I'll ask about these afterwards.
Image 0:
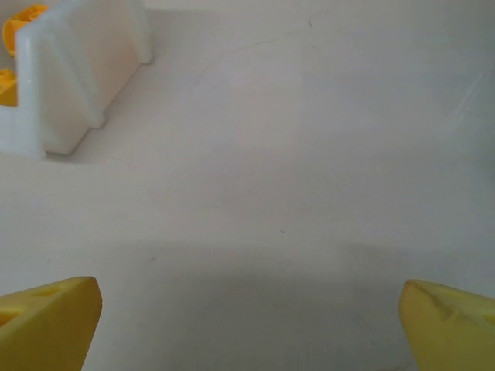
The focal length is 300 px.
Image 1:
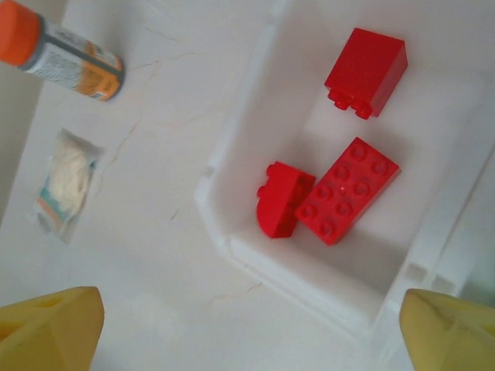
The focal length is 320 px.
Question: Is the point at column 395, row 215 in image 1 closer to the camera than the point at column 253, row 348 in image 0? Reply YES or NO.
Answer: NO

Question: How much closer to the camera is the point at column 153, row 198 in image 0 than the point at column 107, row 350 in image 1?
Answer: 5.2 inches

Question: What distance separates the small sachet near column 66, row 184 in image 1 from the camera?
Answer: 14.5 inches

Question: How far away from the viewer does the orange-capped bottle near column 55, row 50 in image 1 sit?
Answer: 11.3 inches

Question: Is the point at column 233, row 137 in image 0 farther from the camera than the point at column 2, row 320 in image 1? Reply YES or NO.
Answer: YES

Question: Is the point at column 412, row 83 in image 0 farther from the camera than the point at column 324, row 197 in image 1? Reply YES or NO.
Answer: YES

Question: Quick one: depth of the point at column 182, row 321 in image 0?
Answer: 5.5 inches

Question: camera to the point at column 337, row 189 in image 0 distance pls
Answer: 7.2 inches

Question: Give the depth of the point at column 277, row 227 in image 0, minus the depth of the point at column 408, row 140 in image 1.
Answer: -1.3 inches

